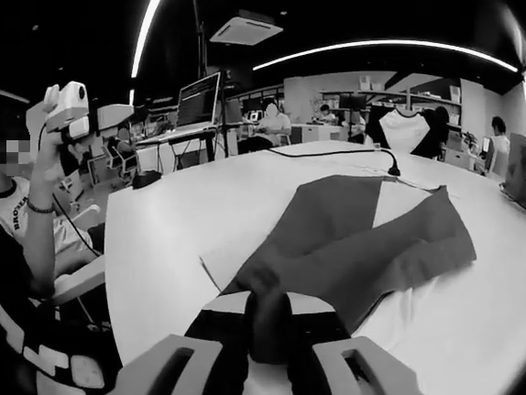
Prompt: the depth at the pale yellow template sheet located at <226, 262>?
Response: ~17.8 centimeters

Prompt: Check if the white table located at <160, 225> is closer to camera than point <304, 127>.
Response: Yes

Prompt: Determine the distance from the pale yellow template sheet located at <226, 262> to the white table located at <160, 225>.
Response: ~14.5 centimeters

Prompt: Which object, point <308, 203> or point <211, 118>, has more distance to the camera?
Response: Point <211, 118>

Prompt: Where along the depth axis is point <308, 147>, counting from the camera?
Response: ~81.5 centimeters

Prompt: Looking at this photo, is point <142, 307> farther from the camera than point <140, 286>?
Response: No

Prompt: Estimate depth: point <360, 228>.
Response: ~21.4 centimeters

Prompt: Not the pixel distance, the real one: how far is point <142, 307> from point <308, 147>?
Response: ~81.7 centimeters

